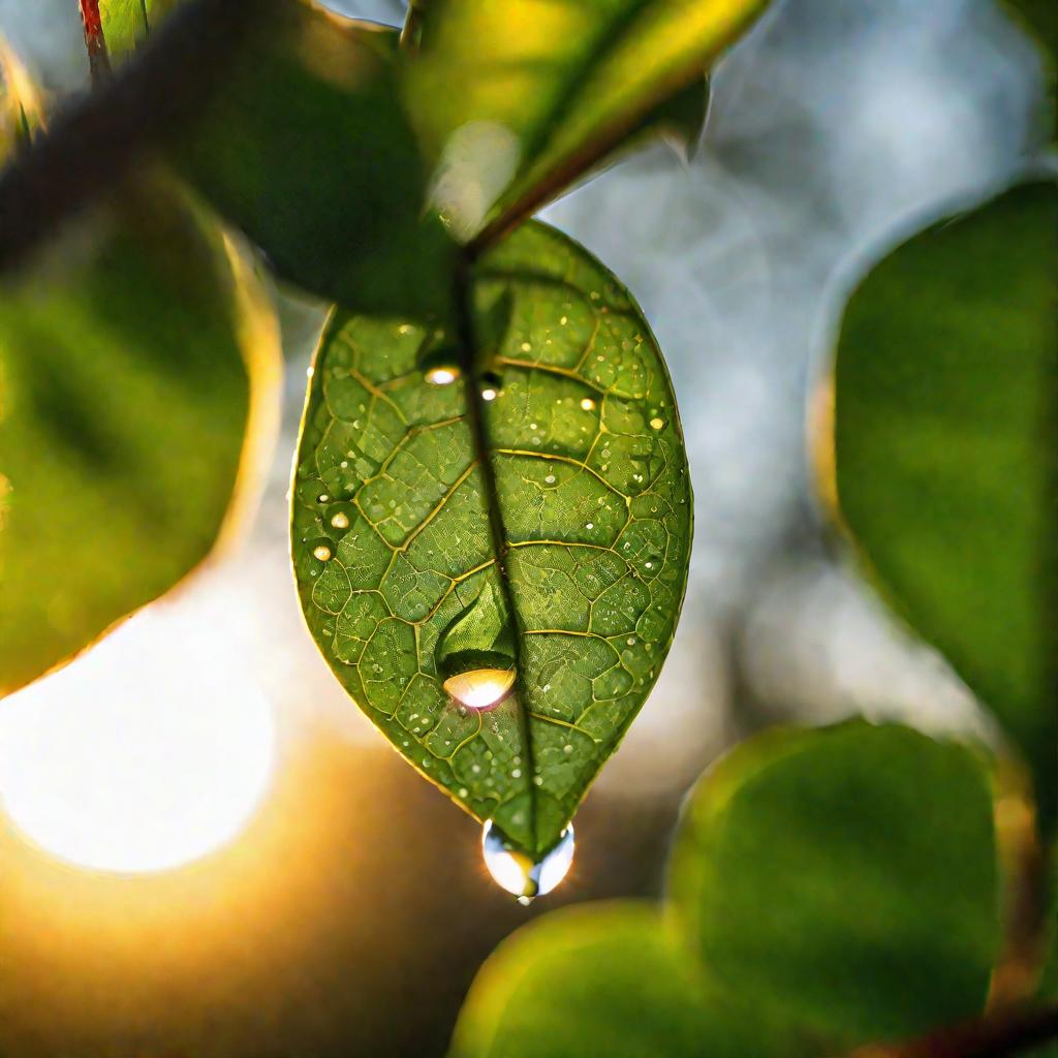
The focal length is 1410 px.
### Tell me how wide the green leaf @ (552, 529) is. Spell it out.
Two centimetres

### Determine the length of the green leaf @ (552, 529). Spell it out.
Three centimetres

